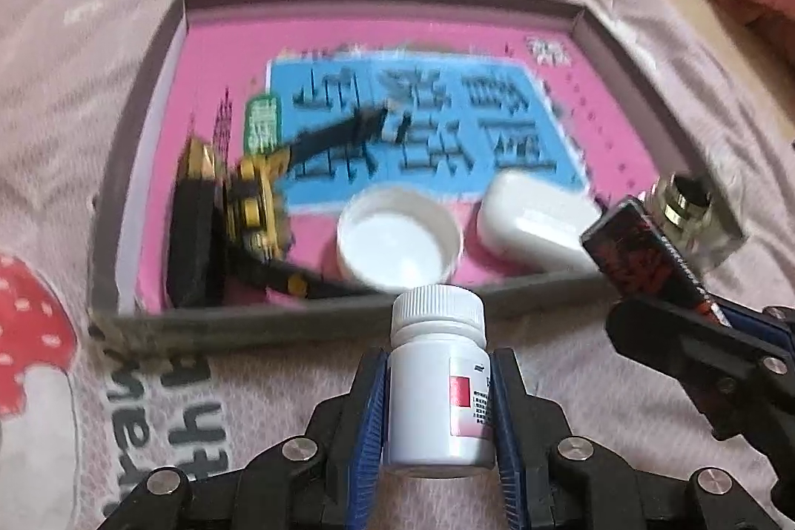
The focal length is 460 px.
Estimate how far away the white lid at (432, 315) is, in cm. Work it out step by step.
Physical span ≈ 2.4 cm
Endpoints: (392, 315), (483, 315)
Apparent span = 483 − 392 = 91 px
Distance = focal length × physical span ÷ apparent span = 460 × 2.4 ÷ 91 = 12.1 cm
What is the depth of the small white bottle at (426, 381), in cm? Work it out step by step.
Physical span ≈ 2.4 cm
Endpoints: (388, 381), (489, 381)
Apparent span = 489 − 388 = 101 px
Distance = focal length × physical span ÷ apparent span = 460 × 2.4 ÷ 101 = 10.9 cm
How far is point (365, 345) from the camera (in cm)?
18.3
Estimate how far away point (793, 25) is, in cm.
49.7
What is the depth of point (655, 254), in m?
0.115
